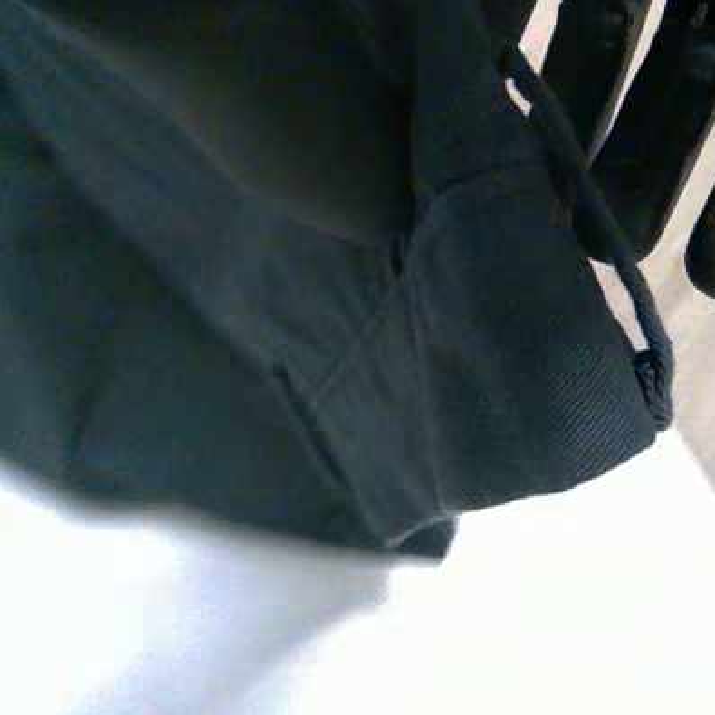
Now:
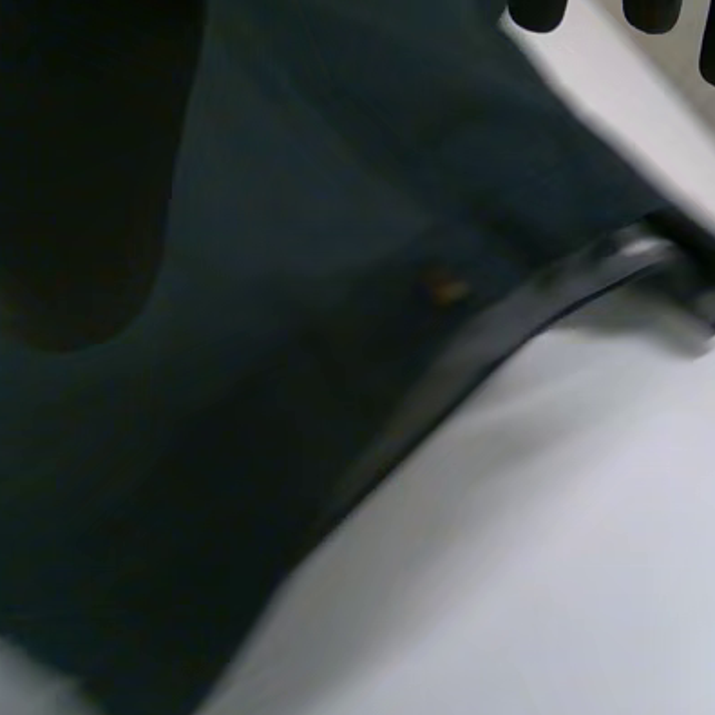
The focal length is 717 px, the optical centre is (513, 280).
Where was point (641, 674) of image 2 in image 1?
out of view
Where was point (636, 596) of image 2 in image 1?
out of view
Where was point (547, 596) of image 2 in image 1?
out of view
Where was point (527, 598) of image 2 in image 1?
out of view
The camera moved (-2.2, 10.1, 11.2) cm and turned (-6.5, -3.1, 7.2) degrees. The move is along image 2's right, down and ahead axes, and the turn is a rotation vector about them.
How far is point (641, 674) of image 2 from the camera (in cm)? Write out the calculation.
Match in image 1: out of view, so can't triangulate
Depth by eye ≈ 23.5 cm
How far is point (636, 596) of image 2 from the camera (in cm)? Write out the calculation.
Match in image 1: out of view, so can't triangulate
Depth by eye ≈ 25.1 cm
